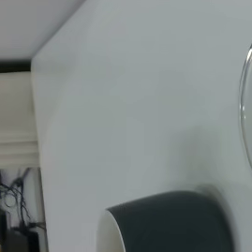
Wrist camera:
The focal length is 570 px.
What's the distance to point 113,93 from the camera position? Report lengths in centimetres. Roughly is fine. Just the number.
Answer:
64
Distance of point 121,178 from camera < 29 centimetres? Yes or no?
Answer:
no
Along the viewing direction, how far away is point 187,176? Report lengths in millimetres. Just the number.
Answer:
486
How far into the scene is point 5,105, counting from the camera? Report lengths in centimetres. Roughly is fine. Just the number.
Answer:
101
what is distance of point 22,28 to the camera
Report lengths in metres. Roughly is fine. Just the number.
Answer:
0.83
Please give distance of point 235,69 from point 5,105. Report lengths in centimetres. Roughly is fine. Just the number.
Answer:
67
